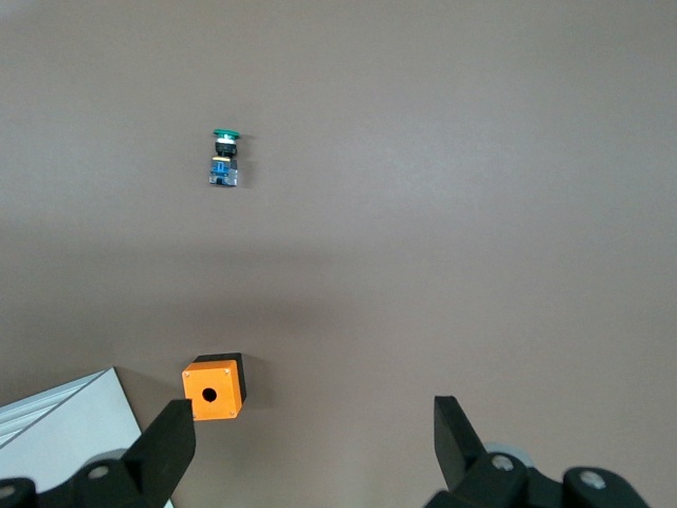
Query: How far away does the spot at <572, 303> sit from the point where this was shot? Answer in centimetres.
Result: 62.7 cm
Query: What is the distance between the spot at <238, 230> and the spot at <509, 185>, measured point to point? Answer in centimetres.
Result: 41.3 cm
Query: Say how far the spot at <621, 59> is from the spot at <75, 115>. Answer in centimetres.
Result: 80.4 cm
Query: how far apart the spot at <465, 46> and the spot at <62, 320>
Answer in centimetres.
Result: 74.9 cm
